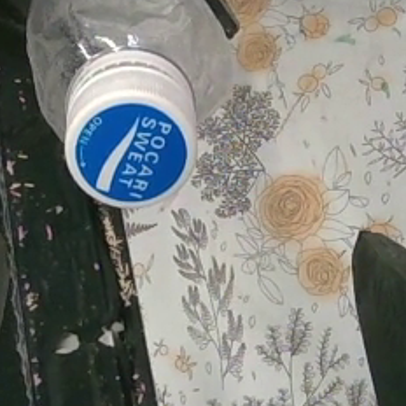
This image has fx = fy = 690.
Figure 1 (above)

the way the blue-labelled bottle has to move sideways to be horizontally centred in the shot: right.
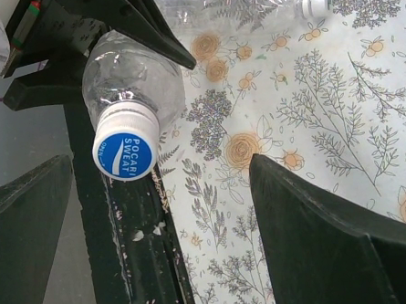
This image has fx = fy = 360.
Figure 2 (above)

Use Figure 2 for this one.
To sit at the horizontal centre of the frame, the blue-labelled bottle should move right.
